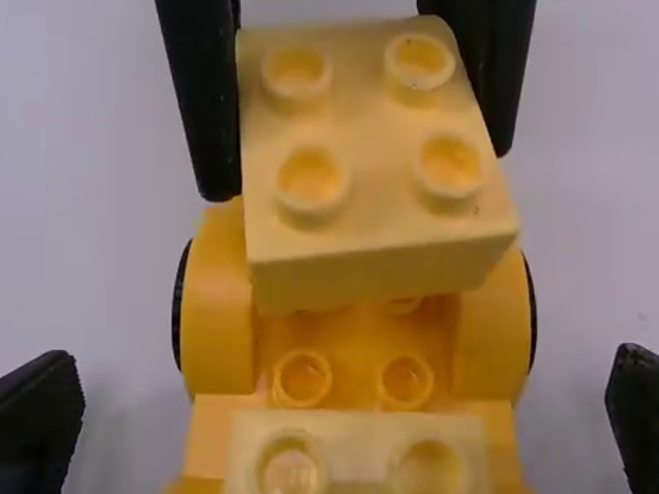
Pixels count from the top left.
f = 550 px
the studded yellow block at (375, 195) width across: 3.2 cm
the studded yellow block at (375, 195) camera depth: 6.7 cm
